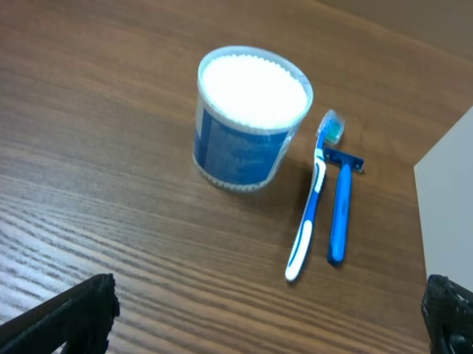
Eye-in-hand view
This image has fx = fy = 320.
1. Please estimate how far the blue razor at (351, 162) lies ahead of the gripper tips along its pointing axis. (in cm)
21.0
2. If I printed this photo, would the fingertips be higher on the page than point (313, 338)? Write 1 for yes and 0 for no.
1
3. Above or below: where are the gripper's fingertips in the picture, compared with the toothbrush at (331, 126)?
below
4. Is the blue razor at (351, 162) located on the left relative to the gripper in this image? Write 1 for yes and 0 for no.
0
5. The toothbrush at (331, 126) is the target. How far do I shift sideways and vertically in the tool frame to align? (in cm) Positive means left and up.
-6.2, -2.6
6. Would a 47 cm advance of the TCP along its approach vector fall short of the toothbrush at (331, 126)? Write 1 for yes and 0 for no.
0
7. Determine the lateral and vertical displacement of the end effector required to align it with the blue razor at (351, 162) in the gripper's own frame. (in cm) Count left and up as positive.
-7.6, -4.9
